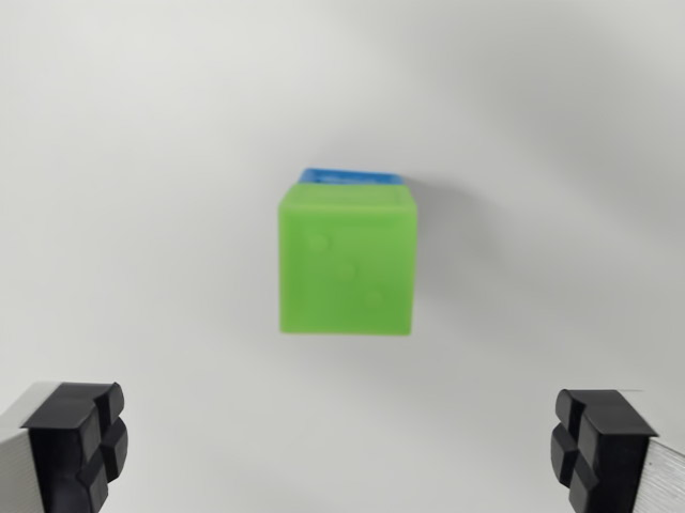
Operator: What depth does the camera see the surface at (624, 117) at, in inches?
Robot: 11.6 in
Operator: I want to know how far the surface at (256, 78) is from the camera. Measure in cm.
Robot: 29.1 cm
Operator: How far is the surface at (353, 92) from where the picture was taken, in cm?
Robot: 29.3 cm
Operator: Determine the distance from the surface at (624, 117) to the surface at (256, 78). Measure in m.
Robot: 0.199 m
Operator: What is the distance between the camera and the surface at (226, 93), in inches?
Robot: 11.6 in
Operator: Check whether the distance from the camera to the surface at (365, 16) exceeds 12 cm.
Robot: yep
